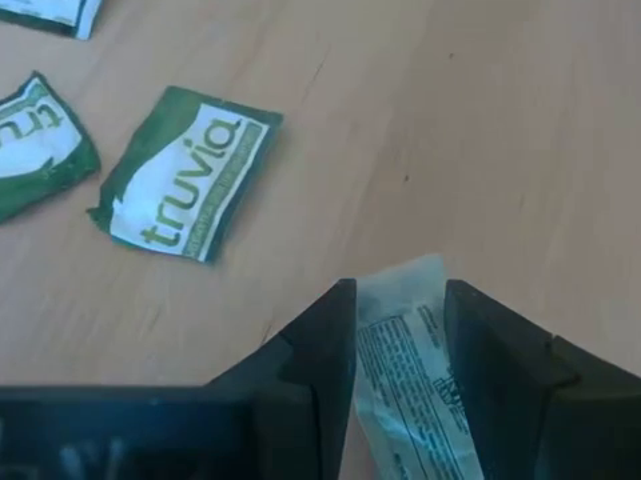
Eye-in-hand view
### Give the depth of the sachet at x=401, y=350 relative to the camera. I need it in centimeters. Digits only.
10.3

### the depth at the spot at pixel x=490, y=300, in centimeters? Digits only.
9.3

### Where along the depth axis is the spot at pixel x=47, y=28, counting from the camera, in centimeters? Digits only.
14.8

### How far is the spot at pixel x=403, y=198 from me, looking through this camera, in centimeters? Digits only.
12.0

